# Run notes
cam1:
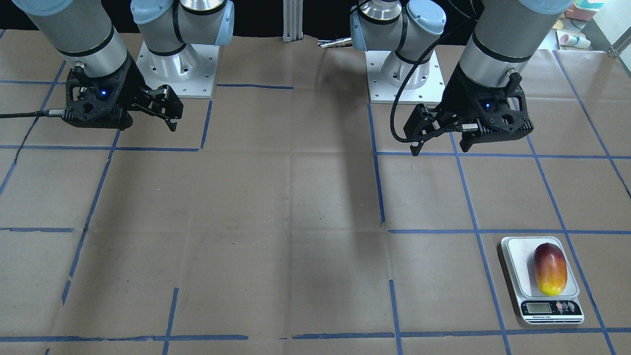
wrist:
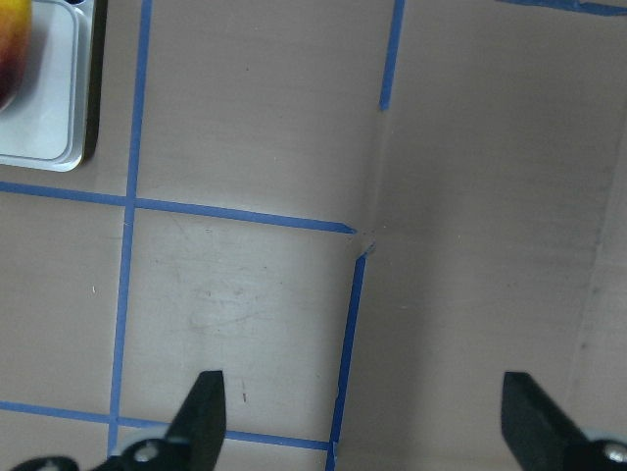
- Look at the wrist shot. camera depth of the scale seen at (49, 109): 42.2 centimetres
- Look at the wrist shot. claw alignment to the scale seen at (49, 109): Left: 26.9 centimetres; up: 9.7 centimetres
